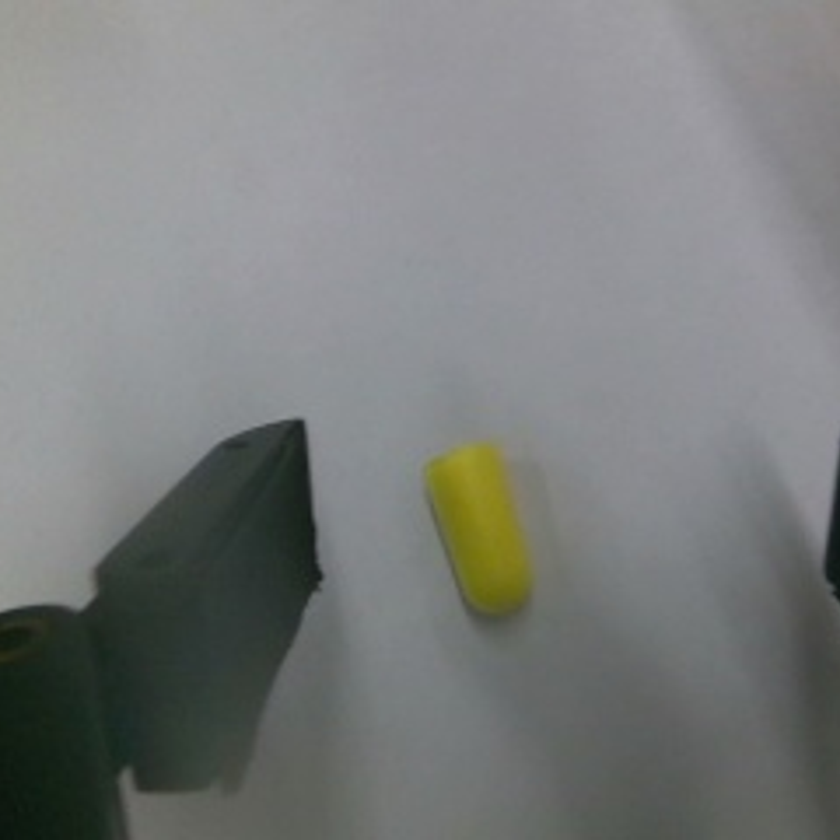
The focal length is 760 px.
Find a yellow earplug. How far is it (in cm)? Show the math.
Location: (481, 526)
Edge pixels: (458, 450), (504, 615)
Size in pixels = sqrt((504 - 458)^2 + (615 - 450)^2) = 171 px
Actual size: about 2.6 cm
Depth = focal length * actual size / size in pixels = 760 * 2.6 / 171 = 11.6 cm
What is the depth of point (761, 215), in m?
0.134
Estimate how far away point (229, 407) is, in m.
0.136
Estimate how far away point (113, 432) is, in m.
0.137
